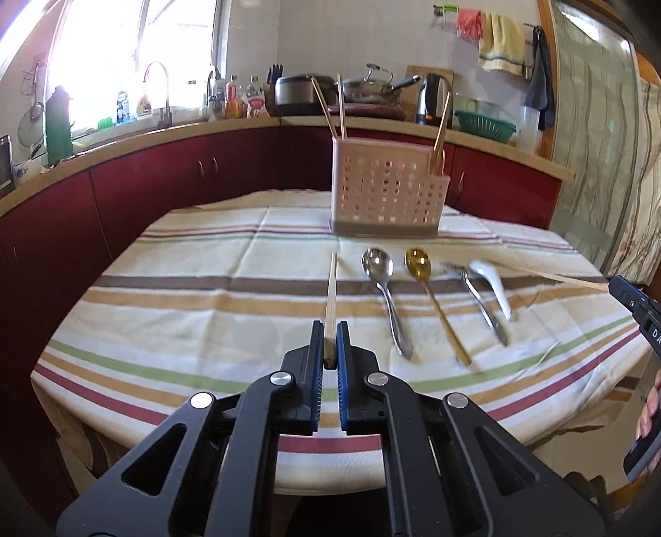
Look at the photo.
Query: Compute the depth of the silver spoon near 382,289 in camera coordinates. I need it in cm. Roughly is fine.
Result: Depth: 28 centimetres.
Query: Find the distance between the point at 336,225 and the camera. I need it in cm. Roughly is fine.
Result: 39 centimetres or so.
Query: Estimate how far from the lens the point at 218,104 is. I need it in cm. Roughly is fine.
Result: 106 centimetres, roughly.
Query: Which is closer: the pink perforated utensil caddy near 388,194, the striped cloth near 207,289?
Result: The closer one is the striped cloth.
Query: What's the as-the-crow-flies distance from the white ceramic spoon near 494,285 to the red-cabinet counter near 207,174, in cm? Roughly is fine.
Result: About 86 centimetres apart.
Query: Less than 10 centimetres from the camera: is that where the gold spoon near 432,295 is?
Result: No.
